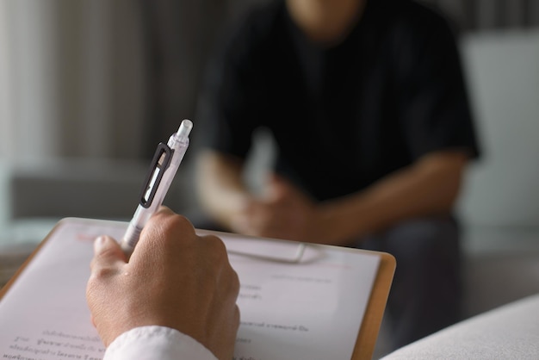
the pen clip span across: 1.0 centimetres
the pen camera depth: 68.9 centimetres
the pen clip distance from lens: 69.0 centimetres
the pen clip span: 4.4 centimetres
